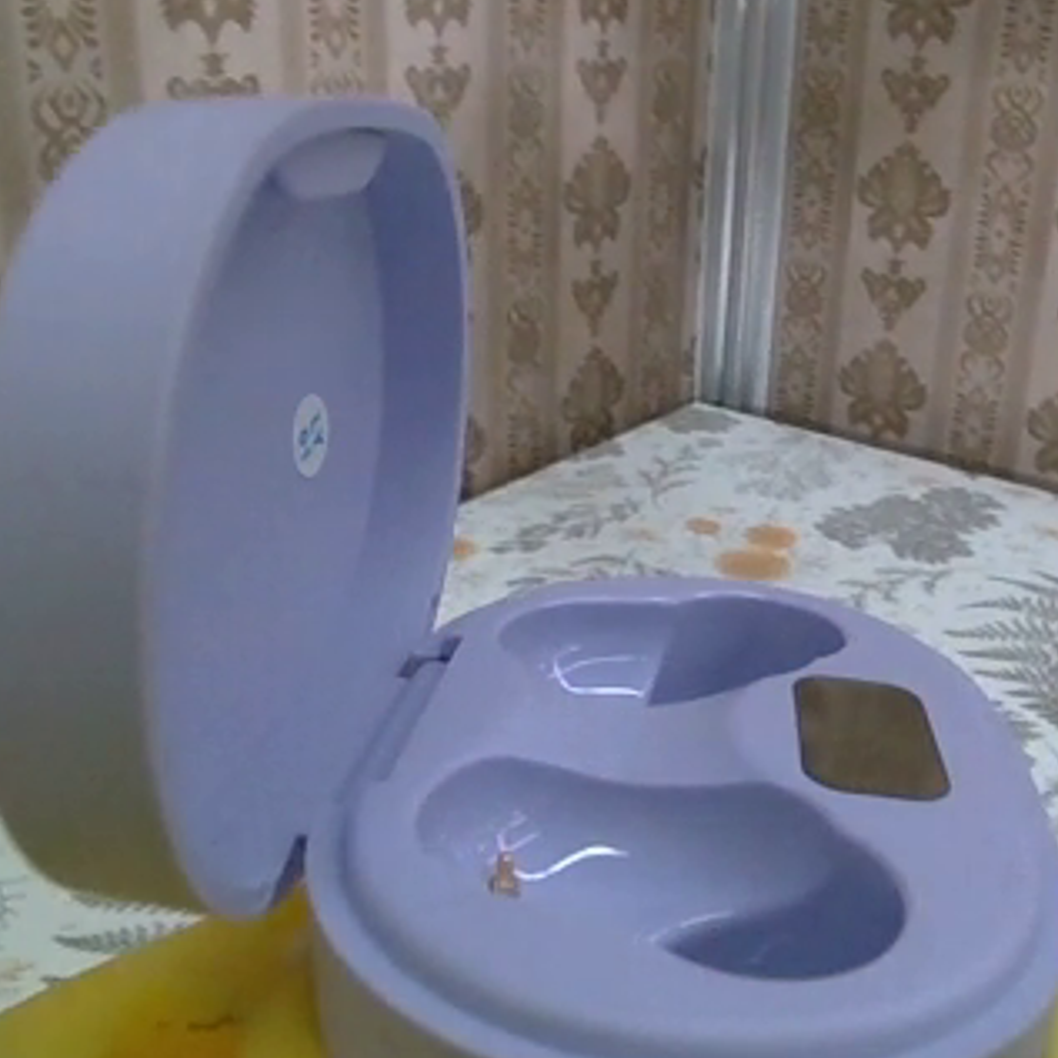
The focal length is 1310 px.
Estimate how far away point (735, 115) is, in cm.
90.2
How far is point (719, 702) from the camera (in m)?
0.08
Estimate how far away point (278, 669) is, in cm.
7.8
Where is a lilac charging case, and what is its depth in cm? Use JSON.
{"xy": [679, 866], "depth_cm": 7.1}
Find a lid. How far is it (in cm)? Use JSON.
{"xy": [211, 462], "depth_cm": 6.7}
